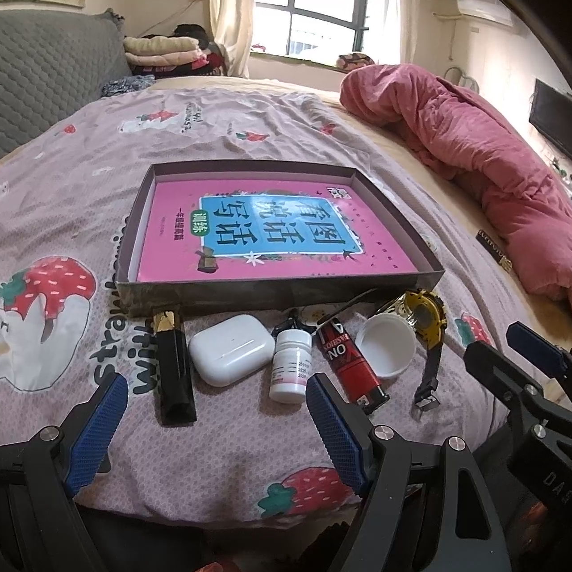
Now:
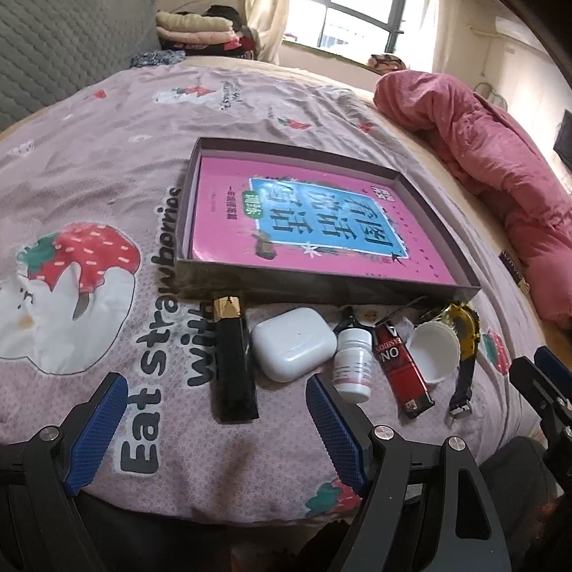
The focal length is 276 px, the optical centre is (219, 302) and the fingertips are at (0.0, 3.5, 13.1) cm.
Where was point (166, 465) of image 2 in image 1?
[118, 465]
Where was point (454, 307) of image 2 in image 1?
[413, 295]
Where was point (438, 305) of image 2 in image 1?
[395, 295]
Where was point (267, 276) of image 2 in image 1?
[209, 289]
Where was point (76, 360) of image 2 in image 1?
[43, 377]
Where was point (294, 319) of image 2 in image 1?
[231, 327]
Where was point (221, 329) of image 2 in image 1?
[158, 341]
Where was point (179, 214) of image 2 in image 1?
[123, 241]
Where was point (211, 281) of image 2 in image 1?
[152, 300]
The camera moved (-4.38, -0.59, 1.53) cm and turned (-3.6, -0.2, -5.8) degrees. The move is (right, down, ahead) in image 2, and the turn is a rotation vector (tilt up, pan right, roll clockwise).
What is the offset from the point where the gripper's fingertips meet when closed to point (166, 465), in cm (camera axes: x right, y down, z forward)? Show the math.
Same point in image 1: (118, 465)
Lens distortion: too large to triangulate
Depth by eye ≈ 13.8 cm
Right of the camera ≈ -3.0 cm
Down from the camera ≈ 9.4 cm
Offset = (right, down, depth) − fingertips = (-3.0, 9.4, 13.8) − (0.0, 3.5, 13.1) = (-3.0, 5.9, 0.7) cm
Would the fingertips close on that exact spot? no
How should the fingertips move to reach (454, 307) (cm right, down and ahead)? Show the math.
Same point in image 1: (413, 295)
Lens distortion: too large to triangulate
Depth by eye ≈ 19.2 cm
Right of the camera ≈ 22.4 cm
Down from the camera ≈ 0.4 cm
Offset = (right, down, depth) − fingertips = (22.4, 0.4, 19.2) − (0.0, 3.5, 13.1) = (22.4, -3.1, 6.1) cm
Would the fingertips close on that exact spot? no
